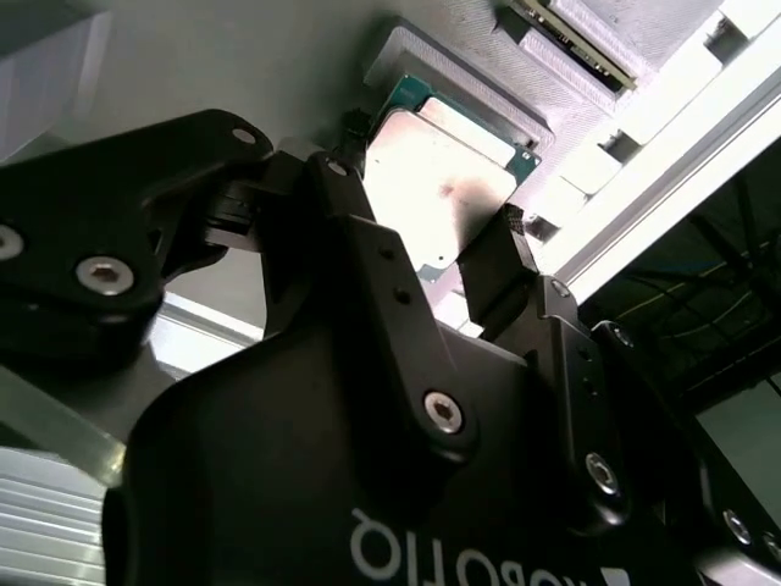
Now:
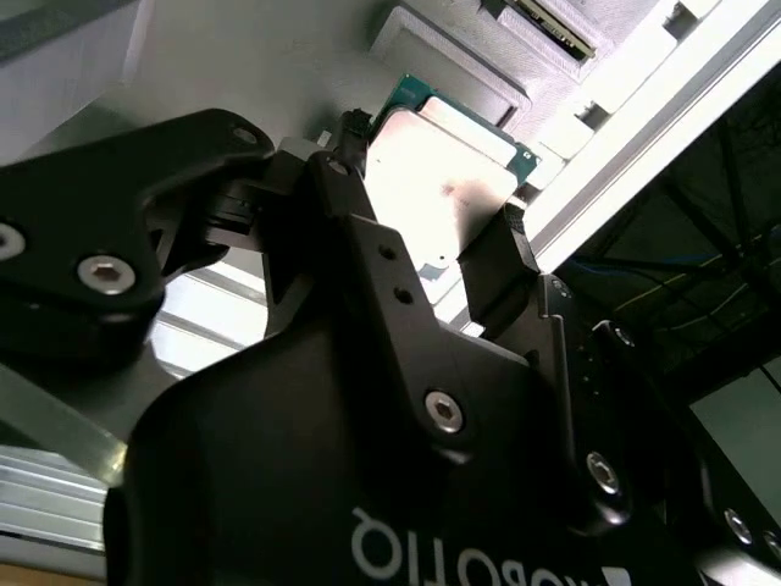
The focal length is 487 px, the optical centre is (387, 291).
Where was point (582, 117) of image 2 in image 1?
[607, 147]
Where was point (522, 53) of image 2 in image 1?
[544, 78]
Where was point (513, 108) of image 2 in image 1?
[533, 142]
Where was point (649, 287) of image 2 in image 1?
[652, 295]
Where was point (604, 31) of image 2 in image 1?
[644, 55]
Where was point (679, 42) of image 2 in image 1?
[724, 65]
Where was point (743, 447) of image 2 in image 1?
[749, 460]
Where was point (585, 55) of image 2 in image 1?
[622, 85]
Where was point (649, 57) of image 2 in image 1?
[689, 83]
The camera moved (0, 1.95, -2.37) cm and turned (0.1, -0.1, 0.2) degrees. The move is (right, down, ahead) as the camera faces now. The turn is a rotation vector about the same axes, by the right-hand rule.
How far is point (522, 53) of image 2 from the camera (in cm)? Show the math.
Match in image 1: (544, 78)
Lens distortion: small
Corrected for the turn = (544, 78) rotated by (-0.1, 0.1, -0.2) degrees = (544, 78)
Parallax in y = 78 - 53 = 25 px
Pixels from centre = 78 - 291 = -213 px
Depth = (focal length * move down - pixels from centre * move ahead) / parallax = (487 * 1.95 - (-213) * (-2.37)) / 25 = (949.65 - 504.81) / 25 = 444.84 / 25 = 17.8 cm
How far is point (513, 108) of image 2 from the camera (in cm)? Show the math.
Match in image 1: (533, 142)
Lens distortion: small
Corrected for the turn = (533, 142) rotated by (-0.1, 0.1, -0.2) degrees = (533, 142)
Parallax in y = 142 - 108 = 34 px
Pixels from centre = 142 - 291 = -149 px
Depth = (focal length * move down - pixels from centre * move ahead) / parallax = (487 * 1.95 - (-149) * (-2.37)) / 34 = (949.65 - 353.13) / 34 = 596.52 / 34 = 17.5 cm
